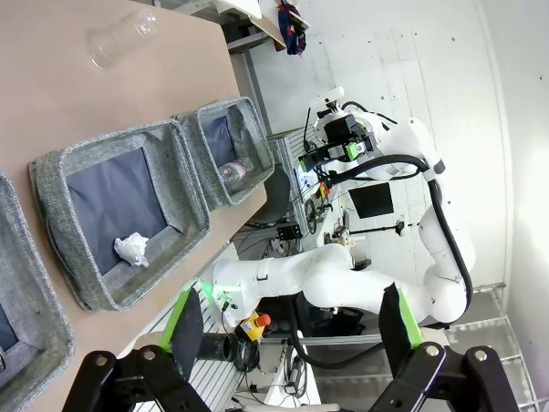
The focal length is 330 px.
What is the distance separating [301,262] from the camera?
91.1 centimetres

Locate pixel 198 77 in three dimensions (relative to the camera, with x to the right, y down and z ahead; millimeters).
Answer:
(-193, -327, 787)

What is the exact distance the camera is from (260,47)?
11.155 ft

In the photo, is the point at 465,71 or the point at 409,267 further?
the point at 409,267

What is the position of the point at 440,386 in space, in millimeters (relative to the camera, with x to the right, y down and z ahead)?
(56, 60, 89)

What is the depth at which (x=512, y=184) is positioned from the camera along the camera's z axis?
114.33 inches

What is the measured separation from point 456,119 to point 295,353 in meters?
2.909

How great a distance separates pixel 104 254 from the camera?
45.3 cm

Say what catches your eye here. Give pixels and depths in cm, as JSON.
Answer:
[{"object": "red emergency-stop button", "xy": [260, 321], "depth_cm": 104.4}]

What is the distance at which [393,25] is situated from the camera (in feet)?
9.442

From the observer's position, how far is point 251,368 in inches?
41.60

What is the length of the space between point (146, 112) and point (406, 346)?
2.012 feet

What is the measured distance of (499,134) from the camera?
282.7cm

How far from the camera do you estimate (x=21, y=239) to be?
26.6 cm

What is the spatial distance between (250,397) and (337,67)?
10.340 ft

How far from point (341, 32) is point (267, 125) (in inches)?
52.10

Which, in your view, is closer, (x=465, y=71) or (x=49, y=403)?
(x=49, y=403)

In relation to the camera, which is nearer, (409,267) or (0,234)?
(0,234)
